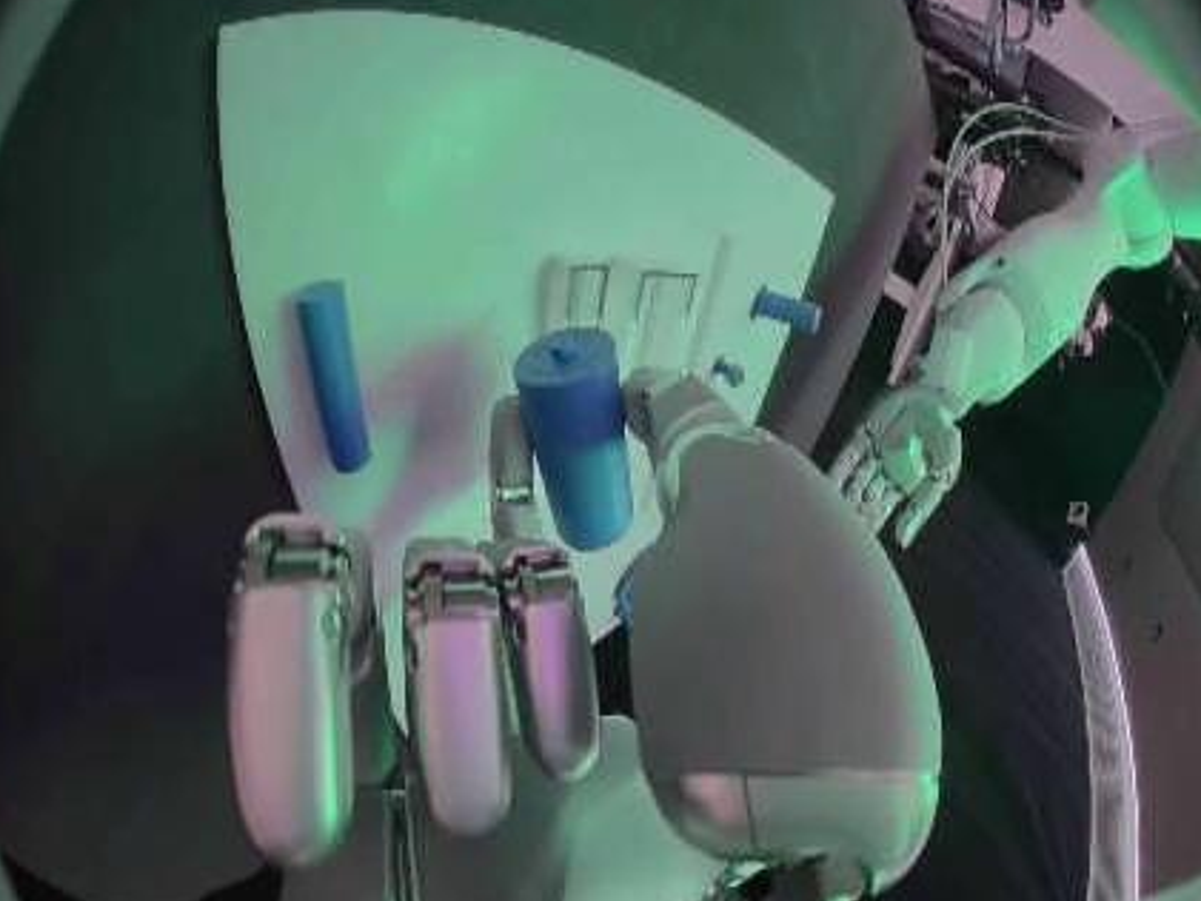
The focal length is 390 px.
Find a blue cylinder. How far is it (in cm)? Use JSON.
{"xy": [323, 315], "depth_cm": 8.3}
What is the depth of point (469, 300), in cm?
12.2
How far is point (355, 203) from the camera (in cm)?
8.0
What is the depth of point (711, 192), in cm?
17.0
